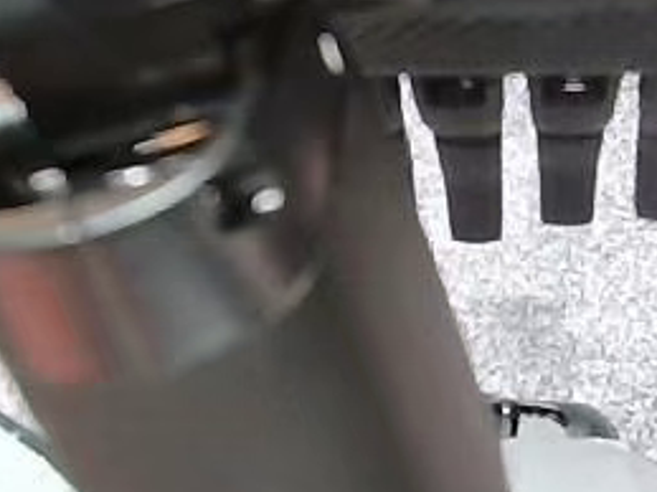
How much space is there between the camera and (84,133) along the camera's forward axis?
2.55 inches

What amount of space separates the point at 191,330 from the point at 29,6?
25 mm

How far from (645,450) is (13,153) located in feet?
1.77

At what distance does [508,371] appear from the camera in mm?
563

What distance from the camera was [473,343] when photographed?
1.887 ft

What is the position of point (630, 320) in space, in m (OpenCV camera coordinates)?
(0.227, 0.055, 0.547)

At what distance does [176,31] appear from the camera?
6.0 centimetres

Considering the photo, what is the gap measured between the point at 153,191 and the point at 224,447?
0.071 feet

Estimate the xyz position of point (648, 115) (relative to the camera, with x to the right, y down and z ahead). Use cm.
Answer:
(5.0, -2.1, 11.4)

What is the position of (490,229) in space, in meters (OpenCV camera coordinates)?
(0.031, -0.004, 0.147)

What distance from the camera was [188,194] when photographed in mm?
56

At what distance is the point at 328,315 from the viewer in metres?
0.06

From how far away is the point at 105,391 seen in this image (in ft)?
0.20

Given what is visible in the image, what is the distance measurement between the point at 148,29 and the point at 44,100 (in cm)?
1.0

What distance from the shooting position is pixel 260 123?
0.06 m

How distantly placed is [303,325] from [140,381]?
0.01m

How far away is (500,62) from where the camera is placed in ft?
0.23
